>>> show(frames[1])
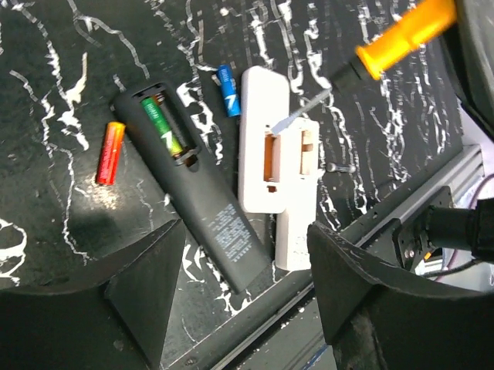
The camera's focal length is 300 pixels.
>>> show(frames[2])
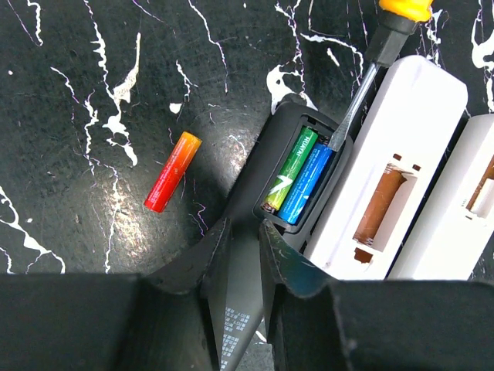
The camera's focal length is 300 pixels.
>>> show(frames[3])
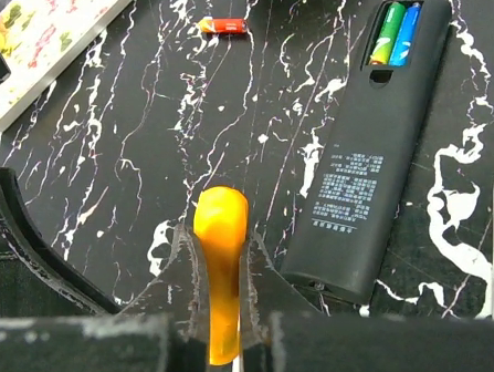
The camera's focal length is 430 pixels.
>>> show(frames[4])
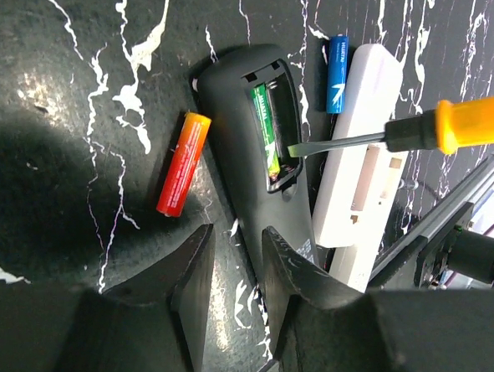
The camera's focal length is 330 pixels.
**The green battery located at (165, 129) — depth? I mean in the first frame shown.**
approximately 21.2 cm

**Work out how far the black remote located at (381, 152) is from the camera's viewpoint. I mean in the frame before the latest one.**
approximately 22.2 cm

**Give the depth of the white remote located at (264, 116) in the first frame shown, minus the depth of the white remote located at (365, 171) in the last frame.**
4.2 cm

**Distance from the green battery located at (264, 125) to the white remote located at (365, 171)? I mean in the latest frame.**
approximately 11.3 cm

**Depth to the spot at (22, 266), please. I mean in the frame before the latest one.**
approximately 16.8 cm

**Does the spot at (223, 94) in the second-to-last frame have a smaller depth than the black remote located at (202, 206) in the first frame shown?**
no

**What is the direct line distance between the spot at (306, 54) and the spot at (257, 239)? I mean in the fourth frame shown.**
approximately 10.4 cm

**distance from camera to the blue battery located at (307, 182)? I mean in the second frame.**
approximately 15.1 cm

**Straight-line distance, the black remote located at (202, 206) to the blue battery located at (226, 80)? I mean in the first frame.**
approximately 11.1 cm

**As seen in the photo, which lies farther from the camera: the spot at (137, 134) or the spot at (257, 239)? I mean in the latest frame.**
the spot at (257, 239)

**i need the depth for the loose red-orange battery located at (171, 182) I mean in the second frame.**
approximately 15.1 cm

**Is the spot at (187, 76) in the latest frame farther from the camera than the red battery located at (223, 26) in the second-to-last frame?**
no

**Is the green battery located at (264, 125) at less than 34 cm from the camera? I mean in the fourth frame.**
yes

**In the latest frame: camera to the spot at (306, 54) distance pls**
approximately 18.0 cm

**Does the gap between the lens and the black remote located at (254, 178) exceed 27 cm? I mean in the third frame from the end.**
no

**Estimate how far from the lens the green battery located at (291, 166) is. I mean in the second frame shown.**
approximately 14.9 cm

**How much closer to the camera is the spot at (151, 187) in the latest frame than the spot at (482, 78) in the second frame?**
5.1 cm

